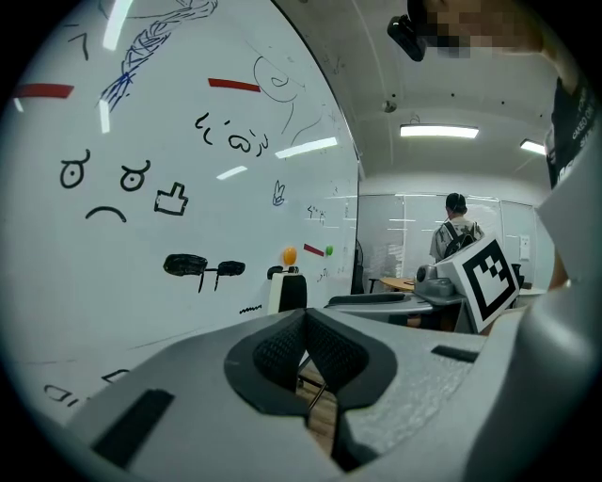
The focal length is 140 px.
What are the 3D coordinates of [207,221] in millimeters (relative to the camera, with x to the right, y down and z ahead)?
(-85, -17, 114)

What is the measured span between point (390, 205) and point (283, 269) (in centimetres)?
297.2

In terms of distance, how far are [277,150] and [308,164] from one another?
9.5 centimetres

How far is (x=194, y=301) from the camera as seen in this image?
4.09 inches

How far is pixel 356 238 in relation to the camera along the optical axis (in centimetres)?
77.7

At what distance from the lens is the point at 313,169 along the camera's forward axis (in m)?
0.284

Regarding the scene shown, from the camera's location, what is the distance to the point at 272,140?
0.567 ft

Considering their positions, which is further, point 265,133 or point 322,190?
point 322,190

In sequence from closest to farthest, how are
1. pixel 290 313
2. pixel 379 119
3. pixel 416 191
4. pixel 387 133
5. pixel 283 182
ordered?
1. pixel 290 313
2. pixel 283 182
3. pixel 379 119
4. pixel 387 133
5. pixel 416 191

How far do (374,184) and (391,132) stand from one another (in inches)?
41.70

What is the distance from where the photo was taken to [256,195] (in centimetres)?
16.1

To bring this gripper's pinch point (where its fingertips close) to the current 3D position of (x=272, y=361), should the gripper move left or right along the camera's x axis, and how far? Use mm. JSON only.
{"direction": "left", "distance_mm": 24}

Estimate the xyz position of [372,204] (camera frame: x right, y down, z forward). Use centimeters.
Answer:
(141.0, -71.6, 263.4)

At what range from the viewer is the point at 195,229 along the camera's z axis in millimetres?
105

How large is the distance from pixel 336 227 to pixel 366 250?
2.422 meters

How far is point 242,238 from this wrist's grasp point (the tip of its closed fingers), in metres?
0.100

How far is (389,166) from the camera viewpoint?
99.59 inches

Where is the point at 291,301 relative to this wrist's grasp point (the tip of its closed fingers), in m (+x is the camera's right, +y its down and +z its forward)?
(-0.022, 0.031, 0.076)

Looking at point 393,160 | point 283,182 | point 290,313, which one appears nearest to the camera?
point 290,313

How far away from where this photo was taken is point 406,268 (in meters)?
2.233

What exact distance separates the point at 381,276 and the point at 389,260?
336mm

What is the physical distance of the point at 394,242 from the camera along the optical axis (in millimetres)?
2387

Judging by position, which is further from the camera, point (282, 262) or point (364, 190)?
point (364, 190)

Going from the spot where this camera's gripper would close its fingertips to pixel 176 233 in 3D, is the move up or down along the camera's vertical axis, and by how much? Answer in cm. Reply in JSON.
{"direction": "up", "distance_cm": 5.9}

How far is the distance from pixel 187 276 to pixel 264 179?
0.455ft

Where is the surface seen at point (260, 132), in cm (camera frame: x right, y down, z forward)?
(-5.3, -13.8, 15.2)
